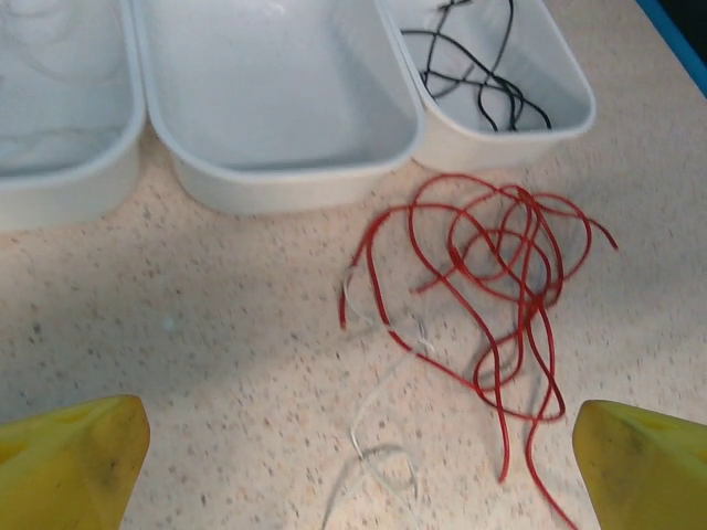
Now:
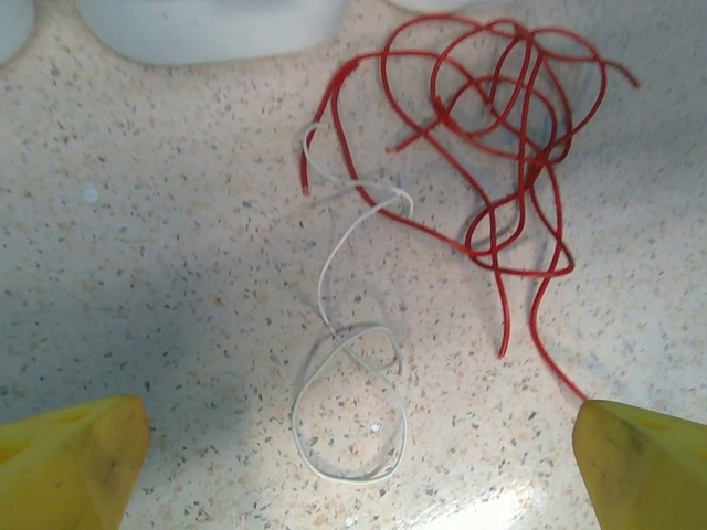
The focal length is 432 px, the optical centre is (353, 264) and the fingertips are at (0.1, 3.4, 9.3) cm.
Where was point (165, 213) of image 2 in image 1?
[226, 342]
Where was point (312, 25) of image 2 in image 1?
[355, 184]
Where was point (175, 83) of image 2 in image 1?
[241, 227]
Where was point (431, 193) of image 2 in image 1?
[445, 330]
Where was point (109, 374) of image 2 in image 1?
[172, 487]
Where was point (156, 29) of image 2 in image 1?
[230, 184]
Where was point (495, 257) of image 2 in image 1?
[498, 390]
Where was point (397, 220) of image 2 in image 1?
[416, 354]
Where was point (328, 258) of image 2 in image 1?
[359, 387]
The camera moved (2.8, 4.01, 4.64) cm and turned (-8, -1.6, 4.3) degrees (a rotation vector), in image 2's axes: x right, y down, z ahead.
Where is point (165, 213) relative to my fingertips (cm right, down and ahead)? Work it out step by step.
Match in image 1: (226, 342)
Lens distortion: small
With the camera's turn undone = (226, 342) rotated by (8, 1.6, -4.3) degrees = (245, 289)
Parallax in x = 245 − 165 = 80 px
Pixels from centre = 245 − 353 = -108 px
Depth = (focal length × move right − pixels from centre × move ahead) / parallax = (432 × 2.8 − (-108) × 4.64) / 80 = (1209.6 − (-501.12)) / 80 = 1710.72 / 80 = 21.4 cm
Right of the camera = (x − centre x) × depth / focal length = (165 − 353) × 21.4 / 432 = -9.3 cm
Down from the camera = (y − centre y) × depth / focal length = (213 − 264) × 21.4 / 432 = -2.5 cm
From the fingertips = (right, down, depth) − fingertips = (-9.3, -2.5, 21.4) − (0.1, 3.4, 9.3) = (-9.4, -5.9, 12.1) cm
If I closed now, would that point be between the fingertips? no
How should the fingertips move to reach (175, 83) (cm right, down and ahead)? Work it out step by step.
Match in image 1: (241, 227)
Lens distortion: small
With the camera's turn undone = (241, 227) rotated by (8, 1.6, -4.3) degrees = (247, 174)
Parallax in y = 174 − 83 = 91 px
Pixels from centre = 174 − 264 = -90 px
Depth = (focal length × move down − pixels from centre × move ahead) / parallax = (432 × 4.01 − (-90) × 4.64) / 91 = (1732.32 − (-417.6)) / 91 = 2149.92 / 91 = 23.6 cm
Right of the camera ≈ -9.9 cm
Down from the camera ≈ -10.0 cm
From the fingertips = (right, down, depth) − fingertips = (-9.9, -10.0, 23.6) − (0.1, 3.4, 9.3) = (-10.0, -13.4, 14.3) cm
If I closed now, would that point be between the fingertips? no
